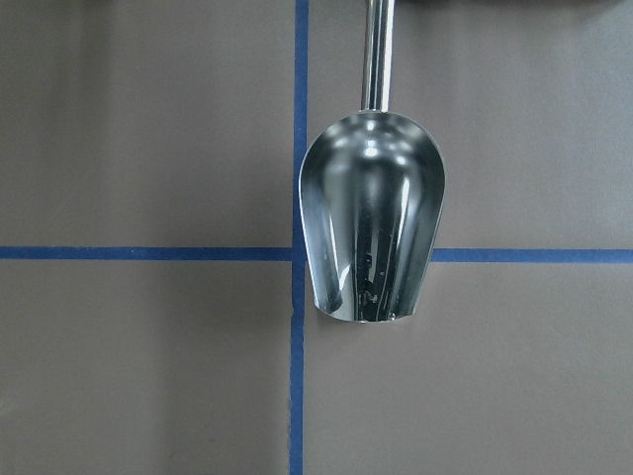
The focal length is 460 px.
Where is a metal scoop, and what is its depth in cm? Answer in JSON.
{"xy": [372, 172], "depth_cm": 30.8}
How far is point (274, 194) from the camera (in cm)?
34.7
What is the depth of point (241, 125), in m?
0.350
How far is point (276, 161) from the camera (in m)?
0.348
